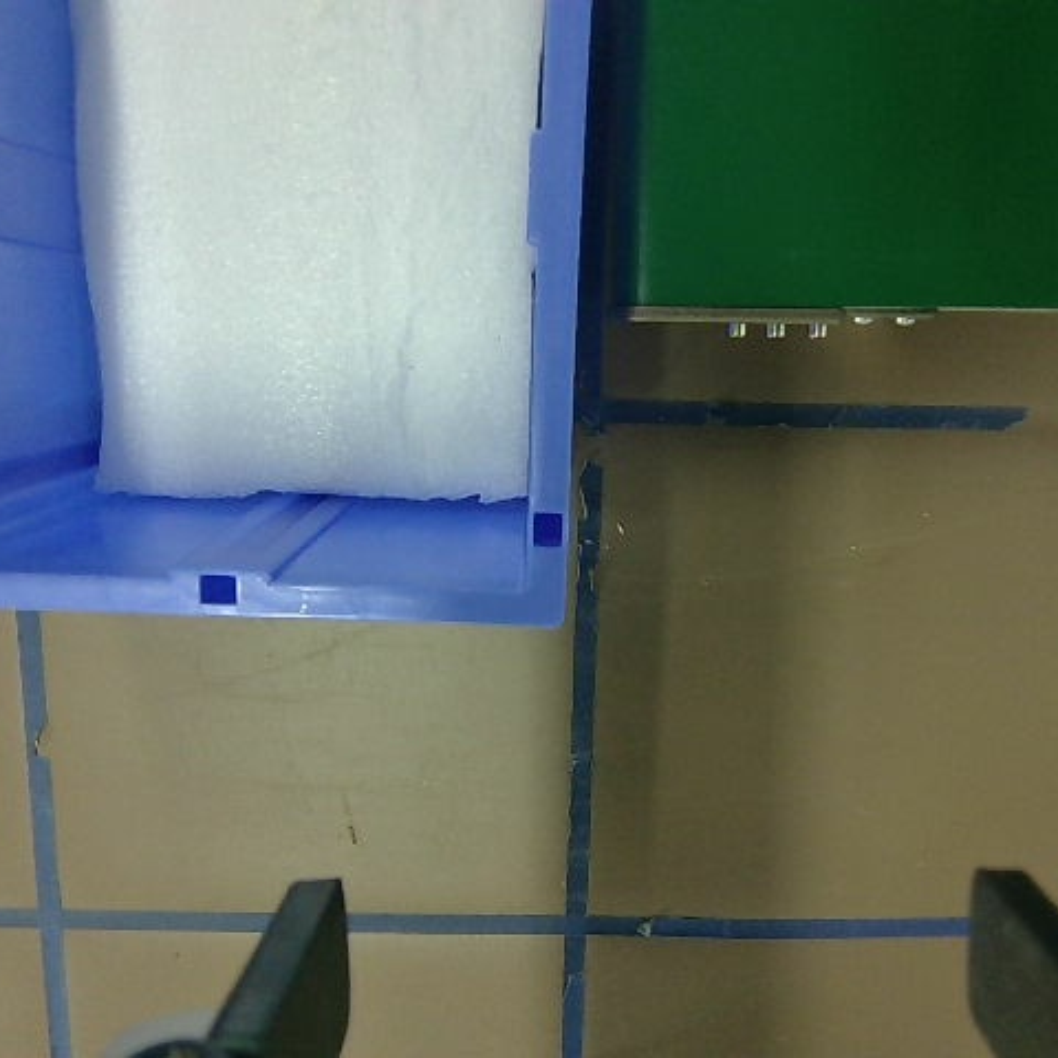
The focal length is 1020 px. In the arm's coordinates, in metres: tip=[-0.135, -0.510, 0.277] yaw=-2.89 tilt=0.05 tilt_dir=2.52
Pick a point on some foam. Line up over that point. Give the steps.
Foam: at (307, 166)
Going straight down, the gripper lands at: (582, 567)
Error right in the picture ≈ -0.099 m
Error up in the picture ≈ 0.160 m
Picture right, in the arm's axes = (cos(yaw), sin(yaw)) = (cos(-2.89), sin(-2.89)) = (-0.969, -0.249)
Picture up, in the arm's axes = (-sin(yaw), cos(yaw)) = (0.249, -0.969)
Move = error right × picture right + error up × picture up = -0.099 × (-0.969, -0.249) + 0.160 × (0.249, -0.969) = (0.136, -0.130) m
Goal = tip + move = (-0.135, -0.510) + (0.136, -0.130) = (0.001, -0.640) m
Length of the move = √(0.136² + (-0.130)²) = 0.188 m
Lined up to begin with (within 0.02 m)? 0.188 ≥ 0.02, so no
